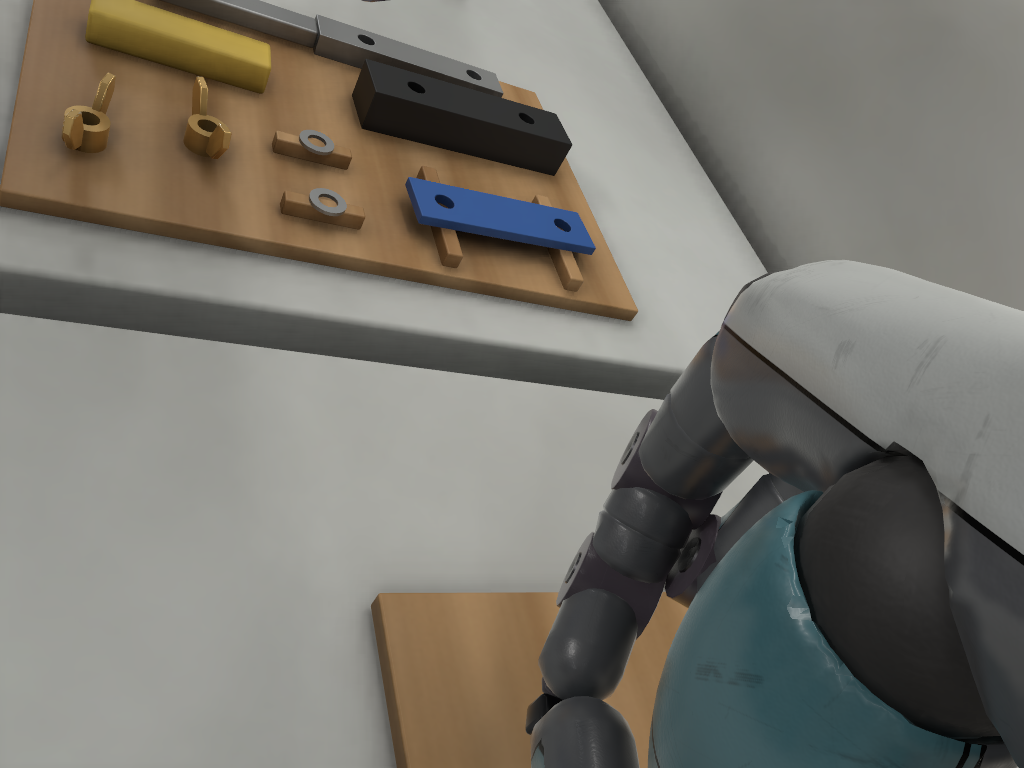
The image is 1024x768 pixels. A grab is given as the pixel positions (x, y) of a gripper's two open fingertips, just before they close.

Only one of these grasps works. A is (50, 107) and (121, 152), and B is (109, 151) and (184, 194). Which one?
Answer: A

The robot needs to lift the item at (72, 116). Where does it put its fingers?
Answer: [[30, 116], [140, 143]]

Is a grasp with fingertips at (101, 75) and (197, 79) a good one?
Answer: No

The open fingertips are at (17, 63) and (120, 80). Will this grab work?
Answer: No

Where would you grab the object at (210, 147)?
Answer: [[140, 123], [259, 145]]

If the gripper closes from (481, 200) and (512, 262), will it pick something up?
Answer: Yes

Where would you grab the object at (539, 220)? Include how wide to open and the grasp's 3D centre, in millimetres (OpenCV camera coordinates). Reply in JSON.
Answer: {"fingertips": [[462, 177], [506, 282]], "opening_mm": 76, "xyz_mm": [-14, -75, 423]}

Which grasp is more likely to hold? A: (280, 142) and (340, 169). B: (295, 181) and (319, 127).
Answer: B

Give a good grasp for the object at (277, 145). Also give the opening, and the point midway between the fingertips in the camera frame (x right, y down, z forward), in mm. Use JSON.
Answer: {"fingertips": [[300, 190], [317, 122]], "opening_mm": 60, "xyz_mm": [-92, -104, 400]}

